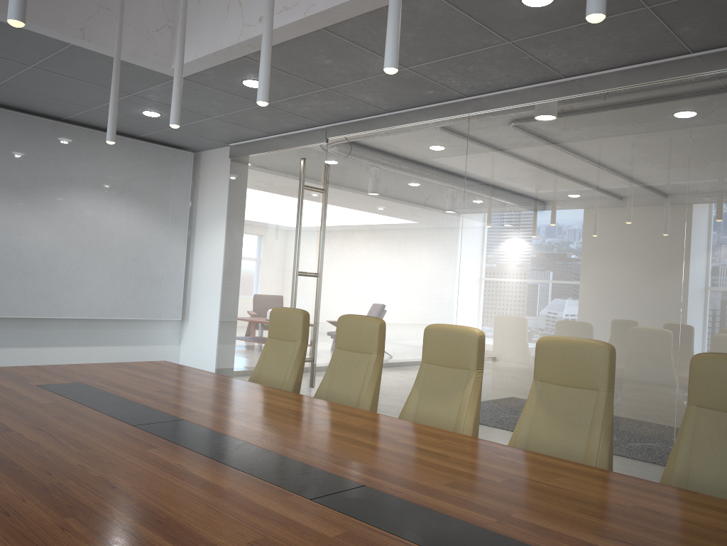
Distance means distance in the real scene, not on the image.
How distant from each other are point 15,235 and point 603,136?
6.67m

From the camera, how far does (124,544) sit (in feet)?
5.25

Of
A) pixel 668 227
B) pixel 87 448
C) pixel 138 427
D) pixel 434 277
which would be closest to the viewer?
pixel 87 448

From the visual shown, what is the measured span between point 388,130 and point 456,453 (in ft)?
15.3

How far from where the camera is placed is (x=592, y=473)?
258cm

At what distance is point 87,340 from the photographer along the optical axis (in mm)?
8475

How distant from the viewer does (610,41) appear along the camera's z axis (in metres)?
4.57

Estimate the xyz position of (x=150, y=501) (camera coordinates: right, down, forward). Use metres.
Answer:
(-0.65, 0.70, 1.92)

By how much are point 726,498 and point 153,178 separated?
7974 mm

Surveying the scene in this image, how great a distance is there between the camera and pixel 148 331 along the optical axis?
29.9 feet

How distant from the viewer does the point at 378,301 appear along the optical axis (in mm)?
6741

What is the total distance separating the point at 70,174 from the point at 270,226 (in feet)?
8.65

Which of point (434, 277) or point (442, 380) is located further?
point (434, 277)

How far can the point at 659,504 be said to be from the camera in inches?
87.9

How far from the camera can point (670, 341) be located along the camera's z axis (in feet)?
15.4

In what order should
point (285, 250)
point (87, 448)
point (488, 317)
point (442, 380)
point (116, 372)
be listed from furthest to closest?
point (285, 250), point (488, 317), point (116, 372), point (442, 380), point (87, 448)

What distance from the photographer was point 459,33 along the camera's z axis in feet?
15.1

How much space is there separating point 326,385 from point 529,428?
1608 millimetres

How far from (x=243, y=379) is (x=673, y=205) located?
5.61 m

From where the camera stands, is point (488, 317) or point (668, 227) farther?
point (488, 317)

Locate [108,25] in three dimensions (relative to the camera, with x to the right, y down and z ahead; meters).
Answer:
(-2.16, -2.09, 5.34)

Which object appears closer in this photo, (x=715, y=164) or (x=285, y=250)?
(x=715, y=164)

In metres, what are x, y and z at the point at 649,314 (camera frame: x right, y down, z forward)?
(2.19, 0.32, 4.81)
